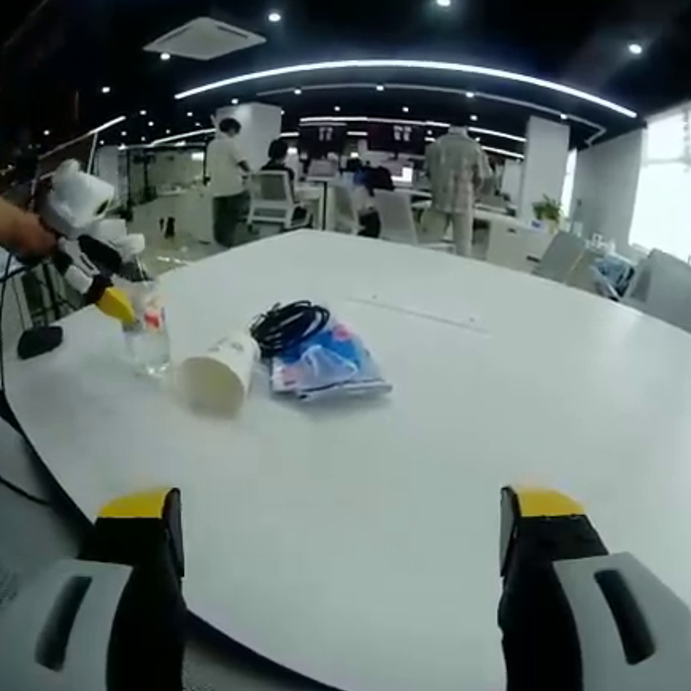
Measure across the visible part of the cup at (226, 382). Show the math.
Real size ≈ 6.9 cm
Edge pixels: (208, 349), (240, 408)
Apparent size = √((240 − 208)² + (408 − 349)²) = 67 px
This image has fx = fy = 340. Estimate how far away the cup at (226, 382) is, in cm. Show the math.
Depth = focal length × real size / apparent size = 340 × 6.9 / 67 = 35.0 cm
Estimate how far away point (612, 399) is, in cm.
39.1
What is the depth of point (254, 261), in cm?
84.6
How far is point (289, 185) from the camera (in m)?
2.81
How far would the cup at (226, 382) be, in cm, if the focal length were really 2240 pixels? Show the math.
Depth = focal length × real size / apparent size = 2240 × 6.9 / 67 = 230.7 cm
